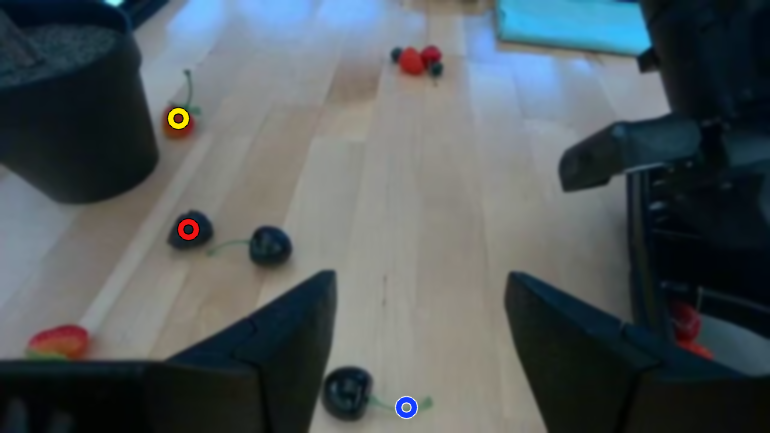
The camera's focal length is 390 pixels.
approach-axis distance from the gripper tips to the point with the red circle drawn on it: 13 centimeters
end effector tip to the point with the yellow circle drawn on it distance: 29 centimeters
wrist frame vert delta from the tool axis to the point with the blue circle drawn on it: 10 centimeters down
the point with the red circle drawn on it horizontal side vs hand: Left
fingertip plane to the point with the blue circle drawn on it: 5 centimeters
